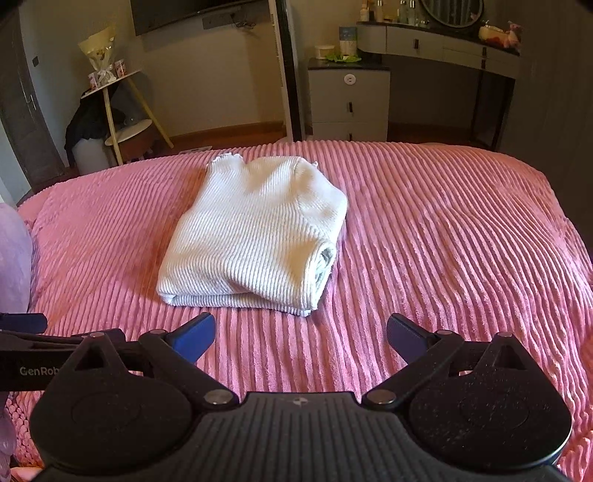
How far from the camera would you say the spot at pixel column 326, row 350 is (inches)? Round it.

It's roughly 10 inches from the lens.

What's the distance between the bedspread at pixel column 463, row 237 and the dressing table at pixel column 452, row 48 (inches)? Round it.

I'd say 50 inches.

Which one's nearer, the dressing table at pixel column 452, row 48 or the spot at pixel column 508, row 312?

The spot at pixel column 508, row 312.

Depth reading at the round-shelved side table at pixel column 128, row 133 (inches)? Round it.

It's 60 inches away.

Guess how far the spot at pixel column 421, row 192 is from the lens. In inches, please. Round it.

About 16 inches from the camera.

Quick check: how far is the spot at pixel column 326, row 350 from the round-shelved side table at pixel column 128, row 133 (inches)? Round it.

I get 79 inches.

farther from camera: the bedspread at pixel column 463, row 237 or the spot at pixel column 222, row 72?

The spot at pixel column 222, row 72 is farther.

